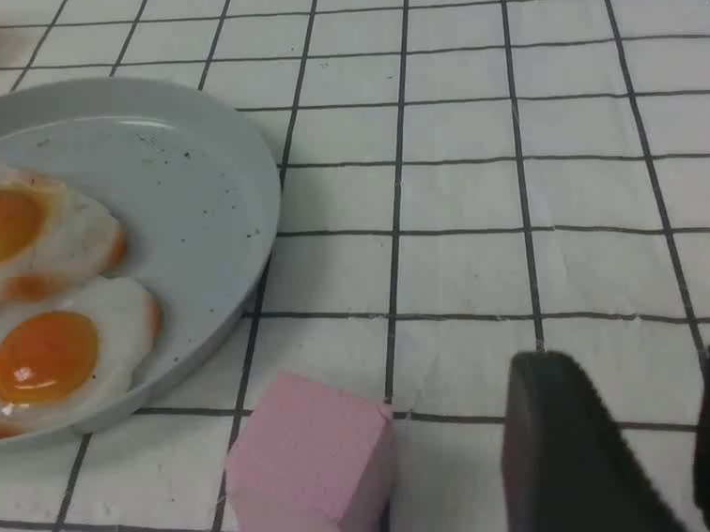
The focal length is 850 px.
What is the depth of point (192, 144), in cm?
37.0
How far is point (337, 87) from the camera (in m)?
0.390
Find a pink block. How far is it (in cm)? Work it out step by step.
Pixel: (311, 452)
Endpoints: (229, 452), (395, 452)
Size in the image = 395 − 229 = 166 px
Real size ≈ 4.5 cm
Depth = focal length × real size / size in the image = 850 × 4.5 / 166 = 23.0 cm
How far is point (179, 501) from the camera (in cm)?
25.3
